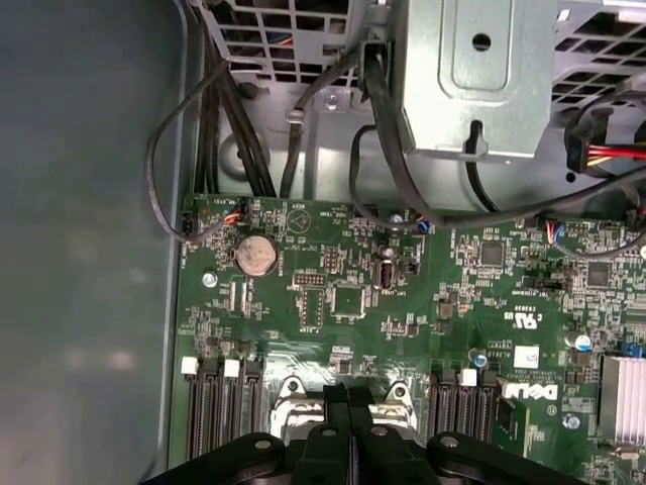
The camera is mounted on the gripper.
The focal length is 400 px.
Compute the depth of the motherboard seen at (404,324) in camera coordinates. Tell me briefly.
Along the camera's viewing axis, the motherboard seen at (404,324) is 20.9 cm out.
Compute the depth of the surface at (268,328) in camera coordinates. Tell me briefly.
Along the camera's viewing axis, the surface at (268,328) is 20.7 cm out.
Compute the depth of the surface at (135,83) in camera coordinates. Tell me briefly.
Along the camera's viewing axis, the surface at (135,83) is 15.3 cm out.
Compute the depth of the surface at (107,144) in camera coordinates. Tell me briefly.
Along the camera's viewing axis, the surface at (107,144) is 13.5 cm out.
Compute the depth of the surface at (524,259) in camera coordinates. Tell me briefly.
Along the camera's viewing axis, the surface at (524,259) is 21.0 cm out.
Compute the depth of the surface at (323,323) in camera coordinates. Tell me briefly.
Along the camera's viewing axis, the surface at (323,323) is 20.8 cm out.
